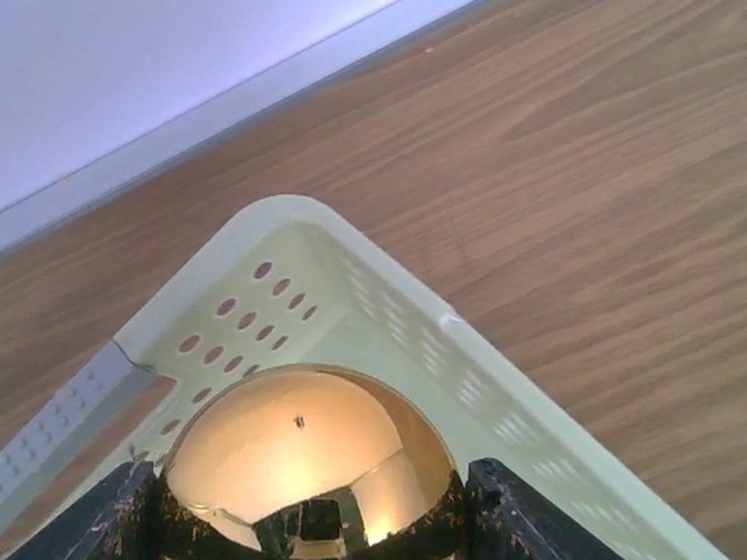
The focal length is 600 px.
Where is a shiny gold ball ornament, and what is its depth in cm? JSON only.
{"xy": [311, 521], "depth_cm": 7.7}
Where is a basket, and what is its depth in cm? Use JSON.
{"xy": [289, 285], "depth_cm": 18.7}
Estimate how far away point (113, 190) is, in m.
0.285
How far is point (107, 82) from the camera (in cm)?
26.6
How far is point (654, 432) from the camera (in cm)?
19.6
